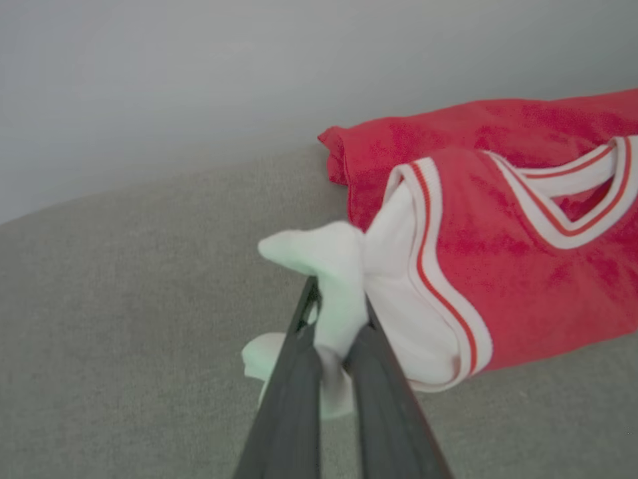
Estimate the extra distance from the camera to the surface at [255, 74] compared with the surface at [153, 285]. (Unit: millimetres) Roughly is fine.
The surface at [255, 74] is farther by 68 mm.
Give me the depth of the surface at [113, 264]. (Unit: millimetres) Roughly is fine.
257 mm, roughly.
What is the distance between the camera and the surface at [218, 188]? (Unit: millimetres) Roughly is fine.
Roughly 274 mm.
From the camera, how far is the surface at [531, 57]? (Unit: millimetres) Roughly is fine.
328 mm or so.
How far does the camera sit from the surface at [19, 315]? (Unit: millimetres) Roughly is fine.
The surface at [19, 315] sits about 253 mm away.
